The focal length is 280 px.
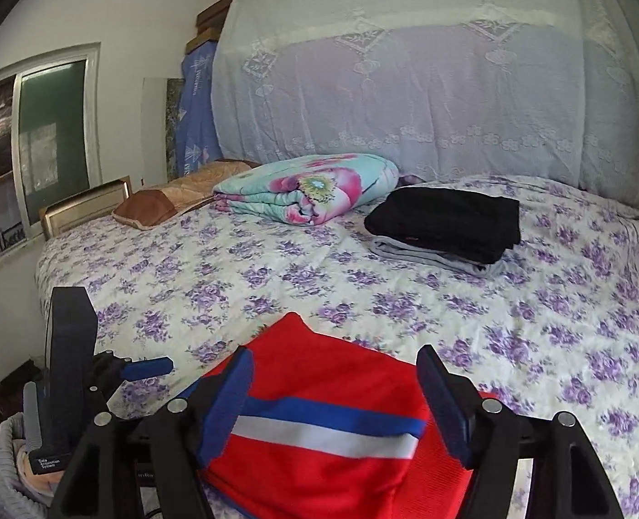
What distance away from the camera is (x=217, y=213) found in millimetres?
775

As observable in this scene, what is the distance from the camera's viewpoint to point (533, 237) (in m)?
0.52

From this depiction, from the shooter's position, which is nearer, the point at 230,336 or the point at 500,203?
the point at 230,336

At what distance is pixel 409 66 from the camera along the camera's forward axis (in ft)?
2.31

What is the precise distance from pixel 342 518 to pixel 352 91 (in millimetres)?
1031

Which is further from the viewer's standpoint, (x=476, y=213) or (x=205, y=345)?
(x=476, y=213)

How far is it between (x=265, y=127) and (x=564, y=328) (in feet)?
3.89

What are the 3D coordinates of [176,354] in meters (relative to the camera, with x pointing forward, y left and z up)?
(0.287, 0.171, -0.108)

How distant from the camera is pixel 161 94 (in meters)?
1.42

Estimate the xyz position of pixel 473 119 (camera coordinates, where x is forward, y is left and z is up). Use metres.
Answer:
(0.652, -0.435, 0.416)

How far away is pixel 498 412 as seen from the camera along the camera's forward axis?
61 mm

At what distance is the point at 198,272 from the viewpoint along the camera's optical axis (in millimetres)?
453

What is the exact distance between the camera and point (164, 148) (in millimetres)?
1593

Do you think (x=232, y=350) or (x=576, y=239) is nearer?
(x=232, y=350)

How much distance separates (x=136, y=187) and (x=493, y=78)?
192.1 cm

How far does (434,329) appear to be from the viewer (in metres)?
0.30

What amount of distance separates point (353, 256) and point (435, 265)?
148 mm

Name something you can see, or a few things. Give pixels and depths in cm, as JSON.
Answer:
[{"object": "brown pillow", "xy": [152, 199], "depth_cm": 77.7}, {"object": "pants", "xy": [335, 468], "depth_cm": 13.2}]
